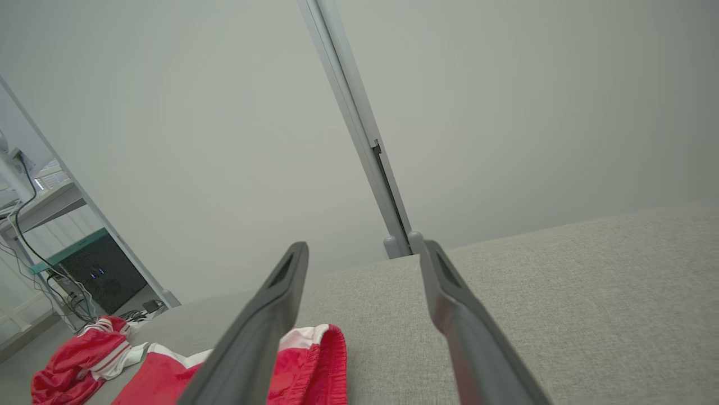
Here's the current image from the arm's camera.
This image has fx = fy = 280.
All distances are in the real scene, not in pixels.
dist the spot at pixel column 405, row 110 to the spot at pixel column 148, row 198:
0.85 metres
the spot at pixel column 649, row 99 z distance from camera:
0.50 metres
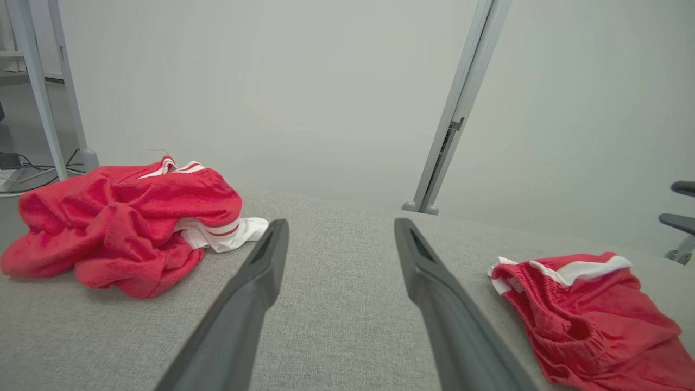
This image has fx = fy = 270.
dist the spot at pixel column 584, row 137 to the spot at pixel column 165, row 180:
0.96 metres
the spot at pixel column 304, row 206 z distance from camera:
0.41 metres
